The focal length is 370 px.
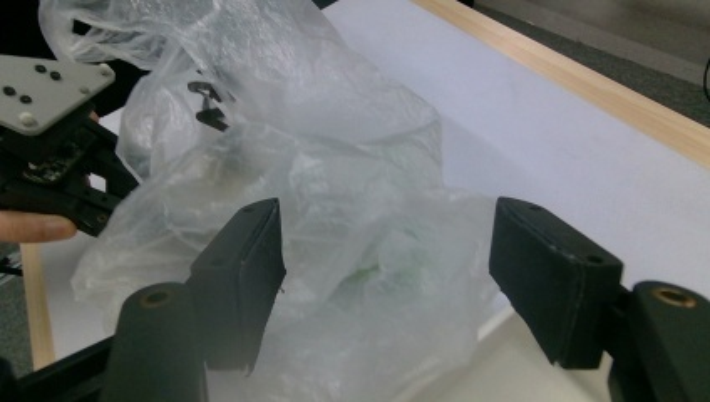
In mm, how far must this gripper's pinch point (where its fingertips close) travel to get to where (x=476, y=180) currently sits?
227

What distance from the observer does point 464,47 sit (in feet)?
1.353

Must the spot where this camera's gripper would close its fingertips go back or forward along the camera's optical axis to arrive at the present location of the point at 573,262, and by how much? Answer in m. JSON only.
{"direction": "back", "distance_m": 0.042}

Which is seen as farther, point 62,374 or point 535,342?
point 535,342

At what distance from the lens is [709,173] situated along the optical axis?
0.945 feet

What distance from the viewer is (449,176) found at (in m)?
0.320

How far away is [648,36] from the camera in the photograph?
4.347ft

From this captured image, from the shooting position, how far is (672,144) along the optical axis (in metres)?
0.325

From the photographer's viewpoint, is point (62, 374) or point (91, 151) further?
point (91, 151)

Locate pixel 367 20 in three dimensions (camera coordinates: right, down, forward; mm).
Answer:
(17, -230, 464)

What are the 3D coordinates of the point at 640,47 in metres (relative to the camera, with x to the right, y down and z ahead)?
(1.073, -0.574, 1.355)

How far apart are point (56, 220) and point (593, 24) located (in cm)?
179.7

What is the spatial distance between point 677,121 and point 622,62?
138.6 cm

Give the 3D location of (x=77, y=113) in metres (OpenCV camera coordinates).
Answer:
(-0.169, -0.053, 0.220)

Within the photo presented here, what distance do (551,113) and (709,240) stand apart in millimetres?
155

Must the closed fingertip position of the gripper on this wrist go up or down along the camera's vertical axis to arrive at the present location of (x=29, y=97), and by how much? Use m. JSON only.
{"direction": "up", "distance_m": 0.065}

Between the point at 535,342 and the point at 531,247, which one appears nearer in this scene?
the point at 531,247

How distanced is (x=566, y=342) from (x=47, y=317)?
39.6cm

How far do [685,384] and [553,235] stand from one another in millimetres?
36

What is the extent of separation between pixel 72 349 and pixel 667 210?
1.560 feet

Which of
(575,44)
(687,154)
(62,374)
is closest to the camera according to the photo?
(62,374)

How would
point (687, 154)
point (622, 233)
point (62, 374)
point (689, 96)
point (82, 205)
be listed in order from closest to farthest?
point (62, 374) < point (82, 205) < point (622, 233) < point (687, 154) < point (689, 96)

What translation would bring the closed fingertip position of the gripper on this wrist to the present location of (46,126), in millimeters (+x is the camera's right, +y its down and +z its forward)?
(-183, -48, 92)

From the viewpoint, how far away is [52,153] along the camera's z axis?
214 millimetres

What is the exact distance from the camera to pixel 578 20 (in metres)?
1.457

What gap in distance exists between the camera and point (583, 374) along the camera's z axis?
8.70 inches

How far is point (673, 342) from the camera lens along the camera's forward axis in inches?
2.10
